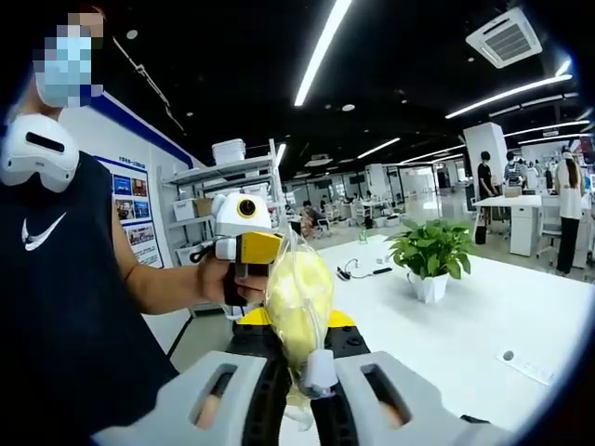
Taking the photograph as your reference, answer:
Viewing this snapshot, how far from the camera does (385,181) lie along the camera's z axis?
5546 millimetres

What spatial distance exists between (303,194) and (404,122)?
3.481m

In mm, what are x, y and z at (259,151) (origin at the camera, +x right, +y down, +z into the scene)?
(-947, -1639, 4506)

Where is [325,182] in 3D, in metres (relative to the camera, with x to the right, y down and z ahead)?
(0.812, -1.109, 5.808)

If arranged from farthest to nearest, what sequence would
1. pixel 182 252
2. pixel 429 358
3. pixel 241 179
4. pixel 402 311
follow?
pixel 241 179 > pixel 182 252 > pixel 402 311 > pixel 429 358

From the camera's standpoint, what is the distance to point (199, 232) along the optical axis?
9.800 feet

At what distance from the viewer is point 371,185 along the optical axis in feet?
18.396

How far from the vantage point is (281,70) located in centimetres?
181.0

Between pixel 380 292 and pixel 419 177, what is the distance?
5766 millimetres

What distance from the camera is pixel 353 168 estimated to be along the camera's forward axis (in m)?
5.814

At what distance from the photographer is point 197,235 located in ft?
9.487

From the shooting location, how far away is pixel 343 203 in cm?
587.7

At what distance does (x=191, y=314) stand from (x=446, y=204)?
6684mm

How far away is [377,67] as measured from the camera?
5.889 ft

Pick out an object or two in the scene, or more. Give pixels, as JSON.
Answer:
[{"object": "clear bag", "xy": [297, 302]}]

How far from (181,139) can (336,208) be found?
4.610m

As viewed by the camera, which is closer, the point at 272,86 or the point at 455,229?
the point at 455,229

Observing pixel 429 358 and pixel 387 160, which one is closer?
pixel 429 358
